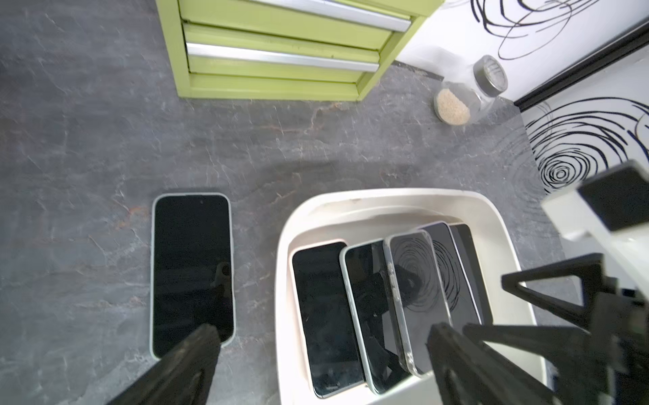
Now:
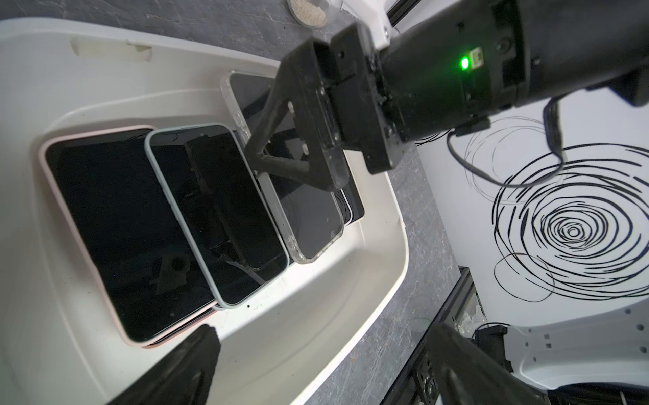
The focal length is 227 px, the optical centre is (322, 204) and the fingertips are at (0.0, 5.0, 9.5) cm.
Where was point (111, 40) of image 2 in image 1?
[343, 200]
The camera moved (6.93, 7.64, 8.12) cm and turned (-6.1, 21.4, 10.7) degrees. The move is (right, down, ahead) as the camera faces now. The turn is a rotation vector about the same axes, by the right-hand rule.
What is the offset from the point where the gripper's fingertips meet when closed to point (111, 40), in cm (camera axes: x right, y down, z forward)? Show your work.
In image 1: (343, 200)
Lens distortion: small
With the camera's turn undone = (343, 200) rotated by (6.1, -21.4, -10.7) degrees = (253, 179)
Shift in x = 253 − 111 = 142 px
Pixels from centre = 253 − 322 = -69 px
Depth = (focal length × move right − pixels from centre × move ahead) ÷ shift = (227 × 6.93 − (-69) × 8.12) ÷ 142 = (1573.11 − (-560.28)) ÷ 142 = 2133.39 ÷ 142 = 15.0 cm
Right of the camera ≈ -14.0 cm
Down from the camera ≈ -10.2 cm
Offset = (right, down, depth) − fingertips = (-14.0, -10.2, 15.0) − (0.0, 5.0, 9.5) = (-14.0, -15.2, 5.5) cm
Between the fingers? no
